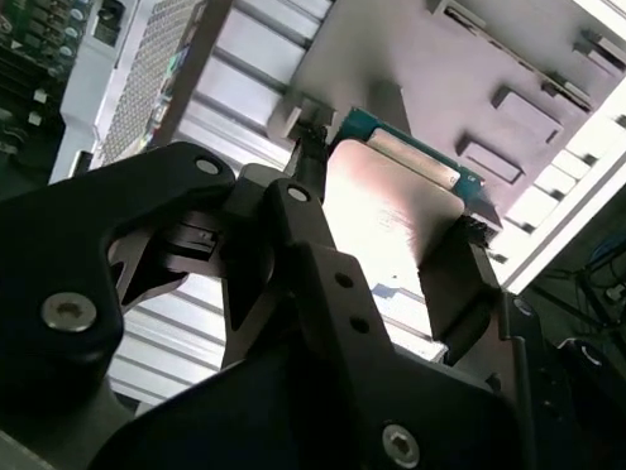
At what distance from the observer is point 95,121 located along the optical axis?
0.244 metres

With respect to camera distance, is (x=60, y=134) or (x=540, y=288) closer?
(x=60, y=134)

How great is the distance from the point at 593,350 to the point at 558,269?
1.368 metres

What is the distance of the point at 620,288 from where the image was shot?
1.354 meters

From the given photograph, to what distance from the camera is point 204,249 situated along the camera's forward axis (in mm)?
112

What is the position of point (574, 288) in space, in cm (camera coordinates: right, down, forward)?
(74.0, 15.2, 136.8)

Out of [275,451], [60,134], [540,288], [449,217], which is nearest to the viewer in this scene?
[275,451]

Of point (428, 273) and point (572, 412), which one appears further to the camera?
point (428, 273)

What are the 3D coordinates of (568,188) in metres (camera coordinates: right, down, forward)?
(0.226, -0.041, 0.429)

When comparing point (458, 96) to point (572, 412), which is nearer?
point (572, 412)

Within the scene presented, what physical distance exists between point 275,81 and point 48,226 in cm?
34.5

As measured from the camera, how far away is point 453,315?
13.0 cm

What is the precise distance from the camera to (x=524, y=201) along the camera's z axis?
0.439m

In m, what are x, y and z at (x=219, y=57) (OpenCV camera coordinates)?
(-0.072, -0.137, 0.392)

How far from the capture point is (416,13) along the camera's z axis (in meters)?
0.358

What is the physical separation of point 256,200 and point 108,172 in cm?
3.2

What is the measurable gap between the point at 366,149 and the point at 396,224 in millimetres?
25

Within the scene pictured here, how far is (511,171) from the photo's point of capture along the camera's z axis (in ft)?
1.332

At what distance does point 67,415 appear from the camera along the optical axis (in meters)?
0.063

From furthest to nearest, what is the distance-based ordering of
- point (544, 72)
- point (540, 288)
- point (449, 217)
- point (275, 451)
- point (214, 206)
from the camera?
point (540, 288) > point (544, 72) > point (449, 217) > point (214, 206) > point (275, 451)

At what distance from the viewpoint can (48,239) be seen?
0.074 metres

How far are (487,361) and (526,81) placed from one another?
337mm

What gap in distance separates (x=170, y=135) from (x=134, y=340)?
25.4 centimetres
